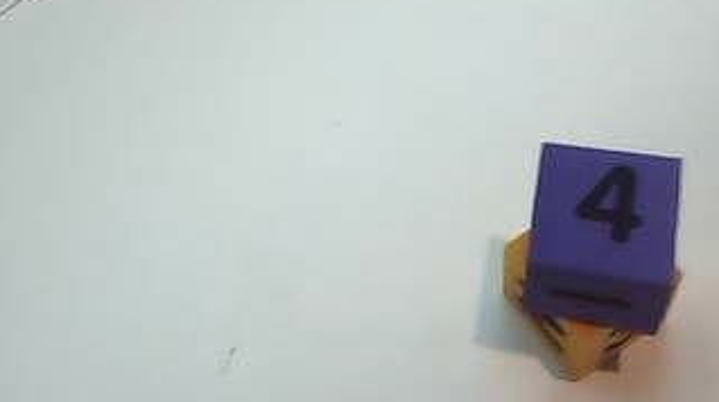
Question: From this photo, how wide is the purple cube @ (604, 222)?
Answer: 4.8 centimeters.

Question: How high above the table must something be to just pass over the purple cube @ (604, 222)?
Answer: 10.0 centimeters.

